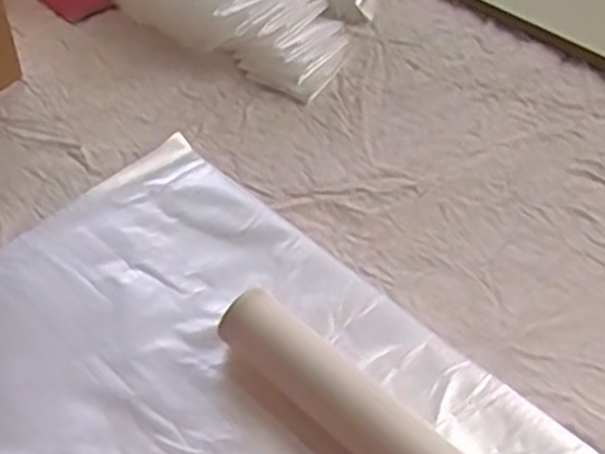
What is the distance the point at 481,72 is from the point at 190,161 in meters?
0.278

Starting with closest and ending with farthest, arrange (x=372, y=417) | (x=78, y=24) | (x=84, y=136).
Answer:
(x=372, y=417), (x=84, y=136), (x=78, y=24)

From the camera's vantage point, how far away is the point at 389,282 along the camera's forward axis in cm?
52.9

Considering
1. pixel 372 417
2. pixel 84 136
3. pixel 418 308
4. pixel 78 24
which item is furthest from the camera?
pixel 78 24

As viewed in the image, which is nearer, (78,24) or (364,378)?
(364,378)

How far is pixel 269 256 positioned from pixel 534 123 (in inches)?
10.37

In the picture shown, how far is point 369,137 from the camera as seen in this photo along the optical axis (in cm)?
62.3

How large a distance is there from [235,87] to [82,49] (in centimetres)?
14.9

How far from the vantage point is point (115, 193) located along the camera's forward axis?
0.541 meters

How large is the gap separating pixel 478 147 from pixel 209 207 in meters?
0.223

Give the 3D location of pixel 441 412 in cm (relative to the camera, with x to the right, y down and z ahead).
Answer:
(7.9, 10.8, 45.5)

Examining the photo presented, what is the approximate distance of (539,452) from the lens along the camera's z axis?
1.468 feet

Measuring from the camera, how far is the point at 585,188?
0.607 m

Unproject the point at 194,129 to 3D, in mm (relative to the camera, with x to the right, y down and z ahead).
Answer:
(-87, -78, 611)

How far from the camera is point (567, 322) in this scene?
0.520 m

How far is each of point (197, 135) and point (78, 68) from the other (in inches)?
5.40

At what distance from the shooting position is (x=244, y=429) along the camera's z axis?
1.431ft

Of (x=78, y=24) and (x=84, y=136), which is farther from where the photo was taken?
(x=78, y=24)

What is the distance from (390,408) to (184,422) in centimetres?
11.7

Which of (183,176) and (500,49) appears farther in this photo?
(500,49)

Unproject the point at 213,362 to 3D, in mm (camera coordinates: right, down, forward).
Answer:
(-55, 83, 471)

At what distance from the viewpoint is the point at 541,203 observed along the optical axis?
0.590 meters

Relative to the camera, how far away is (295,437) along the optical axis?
43.4 cm
